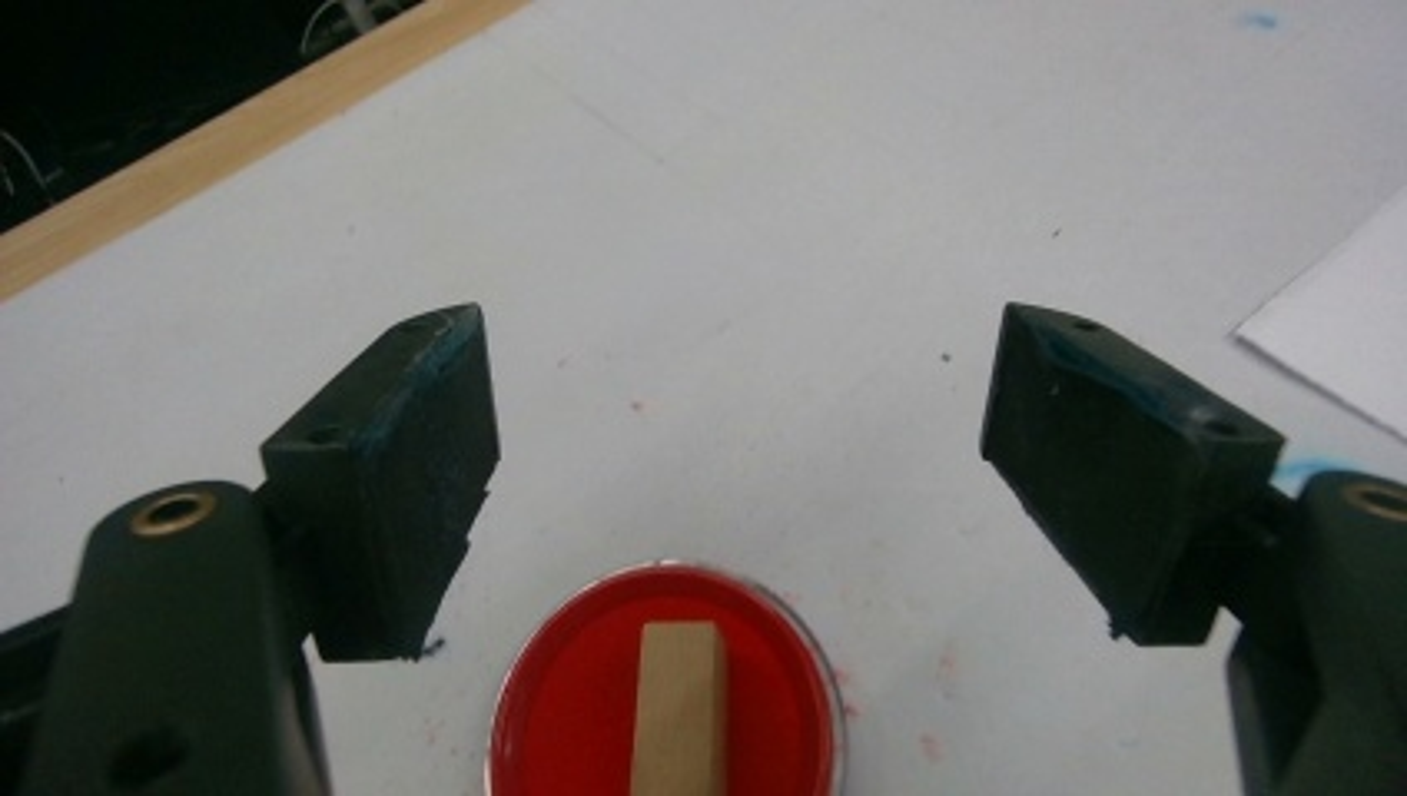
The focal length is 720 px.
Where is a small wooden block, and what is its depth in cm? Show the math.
Position in the image: (681, 688)
Edge pixels: (638, 709), (725, 709)
Apparent span = 725 − 638 = 87 px
Physical span ≈ 1.7 cm
Distance = focal length × physical span ÷ apparent span = 720 × 1.7 ÷ 87 = 14.1 cm
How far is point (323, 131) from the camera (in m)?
0.33
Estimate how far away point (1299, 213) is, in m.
0.21
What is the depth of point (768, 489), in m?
0.20
